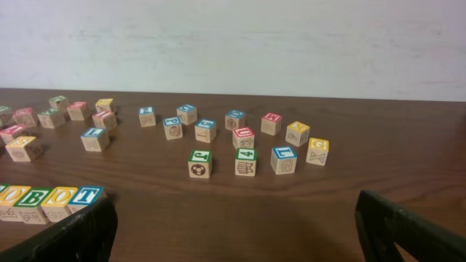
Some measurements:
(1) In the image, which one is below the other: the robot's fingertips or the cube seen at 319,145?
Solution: the robot's fingertips
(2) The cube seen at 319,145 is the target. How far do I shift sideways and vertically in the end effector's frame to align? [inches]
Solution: right by 5.5 inches / down by 4.2 inches
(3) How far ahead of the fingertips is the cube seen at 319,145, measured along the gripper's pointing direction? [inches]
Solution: ~10.3 inches
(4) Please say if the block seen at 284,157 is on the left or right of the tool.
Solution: right
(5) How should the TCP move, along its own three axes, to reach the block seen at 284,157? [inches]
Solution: right by 3.0 inches / down by 4.3 inches / forward by 9.0 inches
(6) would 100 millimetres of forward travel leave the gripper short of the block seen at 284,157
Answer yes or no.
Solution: yes
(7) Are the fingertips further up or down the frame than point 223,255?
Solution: up
